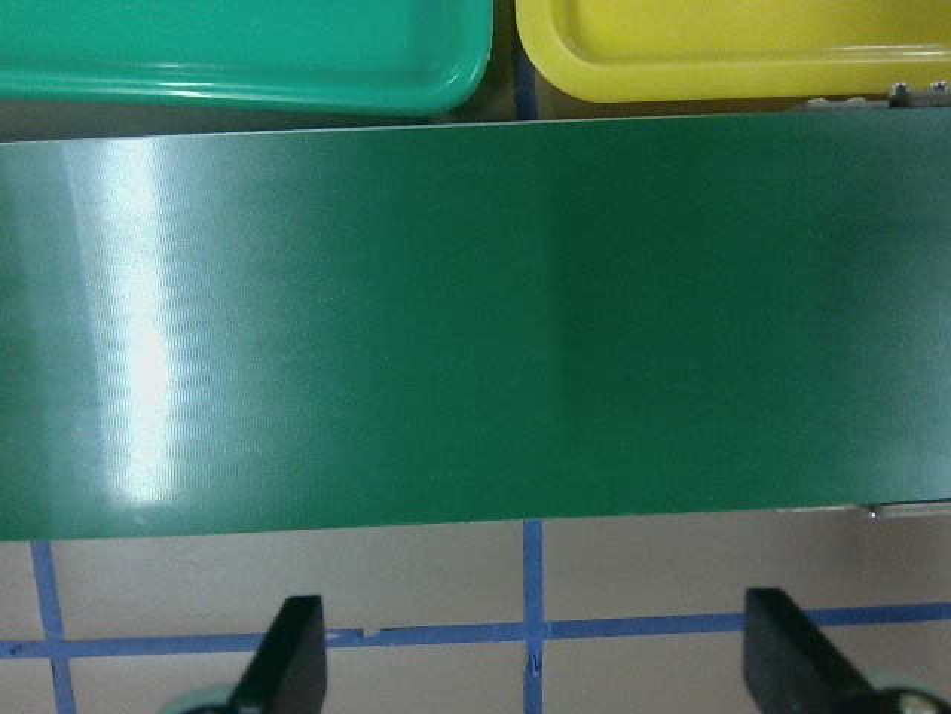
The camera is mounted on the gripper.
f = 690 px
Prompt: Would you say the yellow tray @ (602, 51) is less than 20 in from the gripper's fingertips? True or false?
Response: true

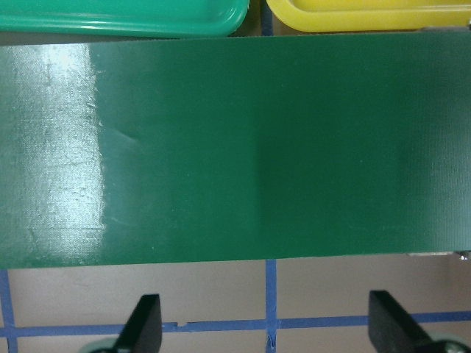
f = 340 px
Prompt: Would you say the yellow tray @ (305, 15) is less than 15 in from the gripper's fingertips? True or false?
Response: true

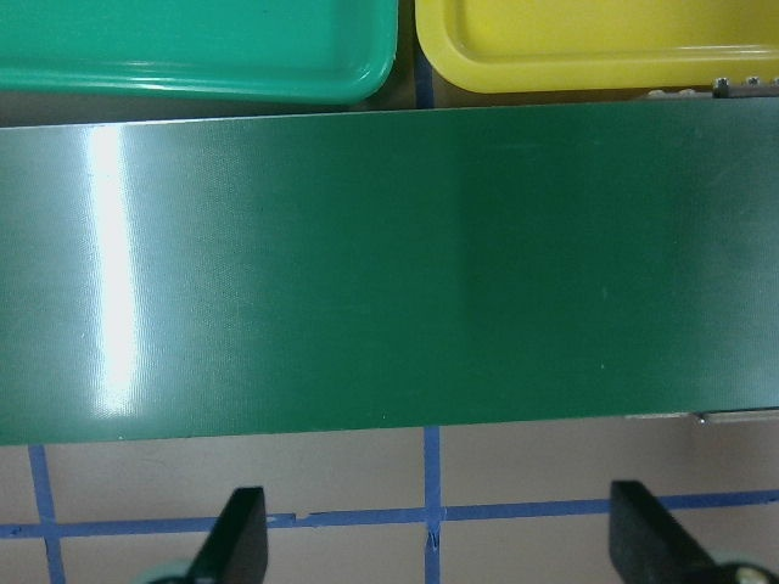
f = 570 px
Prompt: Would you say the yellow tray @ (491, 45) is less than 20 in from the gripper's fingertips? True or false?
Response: true

